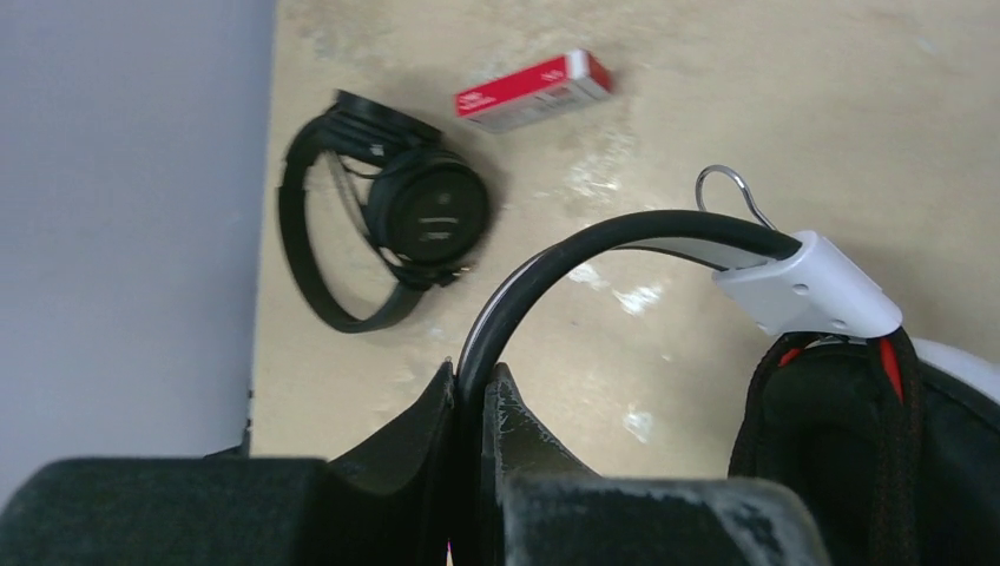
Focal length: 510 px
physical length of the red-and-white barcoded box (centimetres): 7.7
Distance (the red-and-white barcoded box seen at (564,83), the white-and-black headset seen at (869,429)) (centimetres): 18.9
